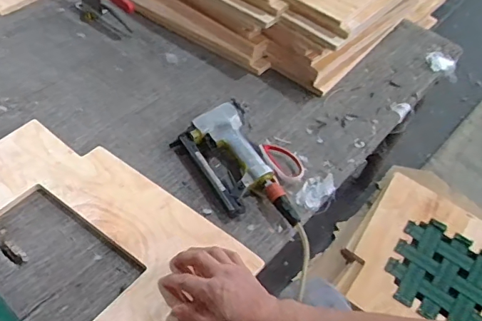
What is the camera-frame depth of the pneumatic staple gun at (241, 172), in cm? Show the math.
Edge pixels: (226, 102), (292, 227)
Actual size across the line of sight ≈ 23.6 cm
Apparent size = √((292 − 226)² + (227 − 102)²) = 141 px
Focal length ≈ 460 px
Depth = focal length × actual size / apparent size = 460 × 23.6 / 141 = 77.0 cm
